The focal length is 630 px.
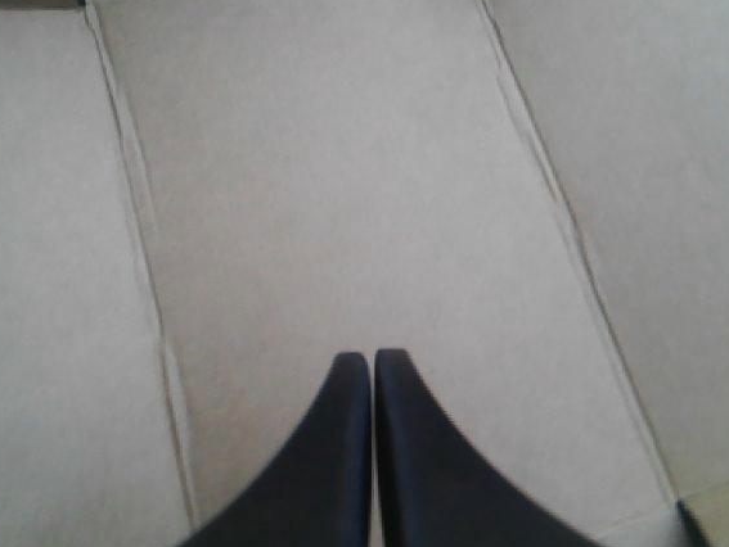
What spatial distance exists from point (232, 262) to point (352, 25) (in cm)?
12.5

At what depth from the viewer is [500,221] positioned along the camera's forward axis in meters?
0.272

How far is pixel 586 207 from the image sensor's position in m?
0.273

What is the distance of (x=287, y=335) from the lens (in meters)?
0.264

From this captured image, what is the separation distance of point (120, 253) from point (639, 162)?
0.226 metres

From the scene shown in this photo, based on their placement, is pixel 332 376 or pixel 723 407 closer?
pixel 332 376

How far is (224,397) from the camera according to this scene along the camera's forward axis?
0.259 m

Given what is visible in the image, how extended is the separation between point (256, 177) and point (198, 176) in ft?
0.083

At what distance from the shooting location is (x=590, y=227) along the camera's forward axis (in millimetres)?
271

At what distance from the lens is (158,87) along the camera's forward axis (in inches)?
11.30

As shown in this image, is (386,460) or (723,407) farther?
(723,407)

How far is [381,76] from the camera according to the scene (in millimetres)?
287

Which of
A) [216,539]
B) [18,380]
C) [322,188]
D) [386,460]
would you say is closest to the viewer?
[216,539]

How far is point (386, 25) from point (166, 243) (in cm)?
14.2

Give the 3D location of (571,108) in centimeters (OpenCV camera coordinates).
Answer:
(9.3, -7.4, 28.1)

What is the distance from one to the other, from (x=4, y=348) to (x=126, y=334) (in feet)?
0.139

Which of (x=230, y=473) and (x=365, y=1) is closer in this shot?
(x=230, y=473)

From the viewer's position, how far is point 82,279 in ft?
0.855

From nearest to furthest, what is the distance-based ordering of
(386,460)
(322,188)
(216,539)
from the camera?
(216,539)
(386,460)
(322,188)

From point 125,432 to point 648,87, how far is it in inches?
10.40

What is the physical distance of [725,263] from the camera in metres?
0.267

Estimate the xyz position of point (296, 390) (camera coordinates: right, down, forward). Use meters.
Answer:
(-0.027, 0.047, 0.259)

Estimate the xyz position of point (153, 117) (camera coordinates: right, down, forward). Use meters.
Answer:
(-0.095, -0.071, 0.284)
